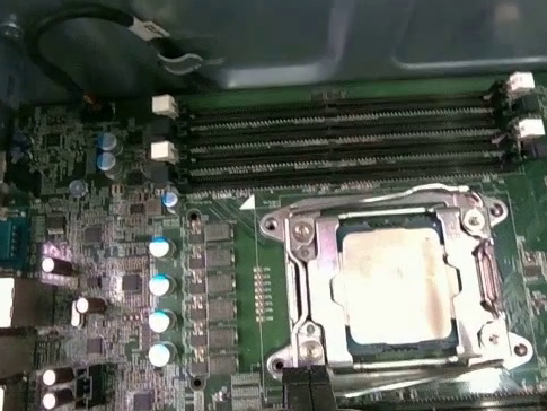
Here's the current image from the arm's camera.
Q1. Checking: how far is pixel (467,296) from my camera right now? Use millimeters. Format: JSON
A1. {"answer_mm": 170}

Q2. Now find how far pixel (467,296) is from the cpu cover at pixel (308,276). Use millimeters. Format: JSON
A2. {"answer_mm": 62}

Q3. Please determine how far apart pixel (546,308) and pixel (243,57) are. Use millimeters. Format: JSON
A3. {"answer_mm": 159}

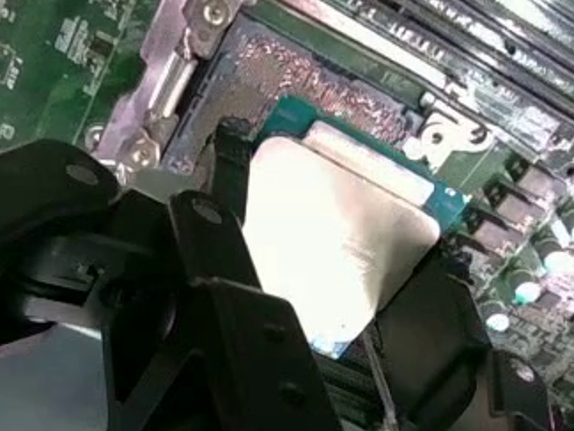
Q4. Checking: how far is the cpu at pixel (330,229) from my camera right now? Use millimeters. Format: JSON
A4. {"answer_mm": 147}

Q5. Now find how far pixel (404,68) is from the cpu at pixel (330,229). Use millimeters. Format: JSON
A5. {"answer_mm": 68}

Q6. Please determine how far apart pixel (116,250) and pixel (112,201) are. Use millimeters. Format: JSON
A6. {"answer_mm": 8}

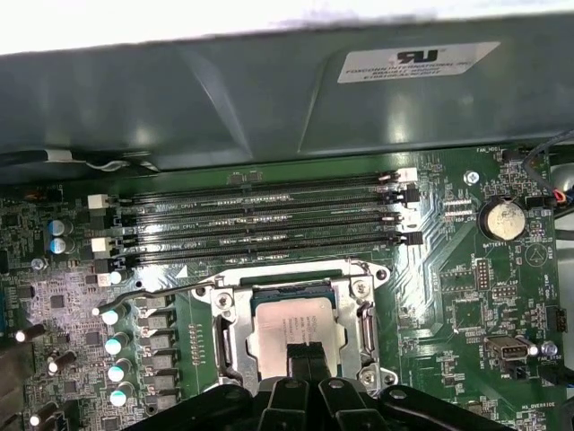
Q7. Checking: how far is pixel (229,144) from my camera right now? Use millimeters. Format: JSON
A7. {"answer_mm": 141}

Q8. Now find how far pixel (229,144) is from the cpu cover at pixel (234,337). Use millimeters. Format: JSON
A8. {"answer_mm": 96}

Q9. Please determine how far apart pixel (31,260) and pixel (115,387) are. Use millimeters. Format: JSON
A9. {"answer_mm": 78}

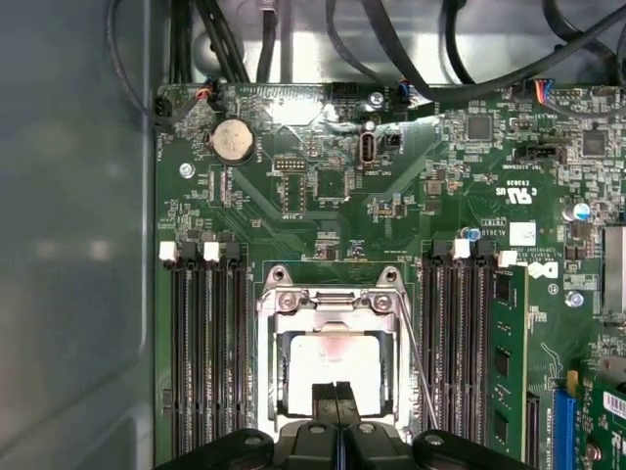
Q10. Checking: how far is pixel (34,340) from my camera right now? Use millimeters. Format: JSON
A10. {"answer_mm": 115}

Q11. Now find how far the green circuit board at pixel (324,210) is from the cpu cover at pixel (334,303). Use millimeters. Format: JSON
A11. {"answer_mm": 46}

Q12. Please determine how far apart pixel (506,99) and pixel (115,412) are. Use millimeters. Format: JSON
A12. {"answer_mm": 233}

